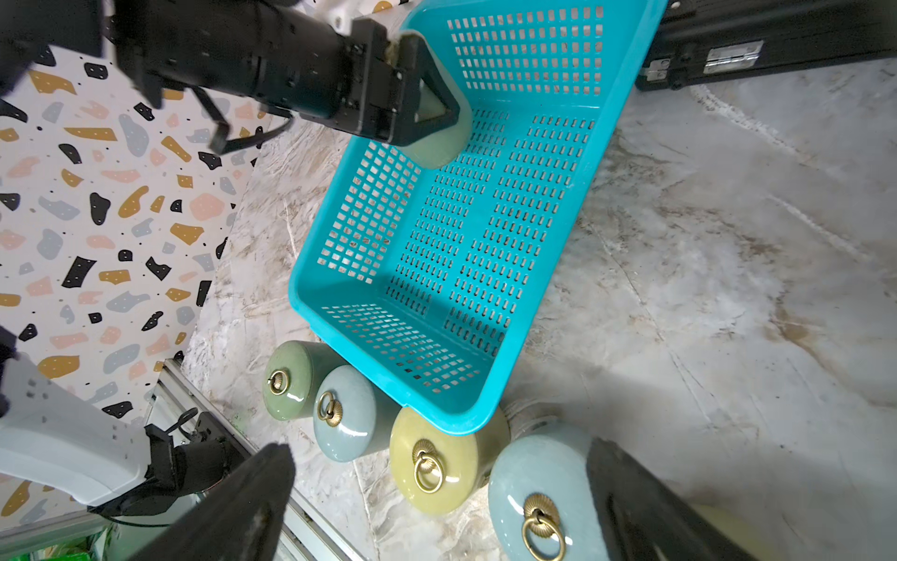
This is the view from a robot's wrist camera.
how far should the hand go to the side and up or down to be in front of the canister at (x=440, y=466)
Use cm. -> 0.2 cm to the left, then 12.6 cm down.
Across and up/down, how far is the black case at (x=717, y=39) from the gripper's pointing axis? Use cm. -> 21.6 cm to the right, then 13.4 cm up.
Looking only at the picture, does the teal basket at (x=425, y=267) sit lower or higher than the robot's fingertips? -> Higher.
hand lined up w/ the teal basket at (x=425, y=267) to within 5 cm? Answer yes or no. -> No.
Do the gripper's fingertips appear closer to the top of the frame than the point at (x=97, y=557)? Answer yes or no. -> Yes.
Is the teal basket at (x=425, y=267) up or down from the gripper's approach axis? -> Down.
